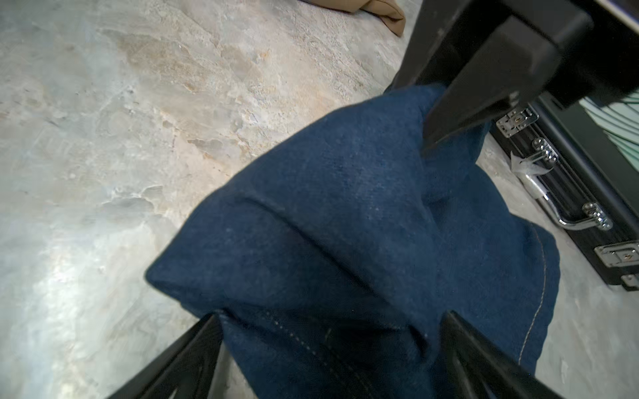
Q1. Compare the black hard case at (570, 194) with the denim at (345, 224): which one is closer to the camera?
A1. the denim

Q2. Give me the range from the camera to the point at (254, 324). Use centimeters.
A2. 10.1 cm

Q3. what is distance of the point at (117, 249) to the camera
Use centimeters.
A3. 10.8 cm

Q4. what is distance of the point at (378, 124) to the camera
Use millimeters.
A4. 100 mm

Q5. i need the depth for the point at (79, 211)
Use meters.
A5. 0.107 m

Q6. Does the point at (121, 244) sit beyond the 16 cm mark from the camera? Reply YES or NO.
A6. NO

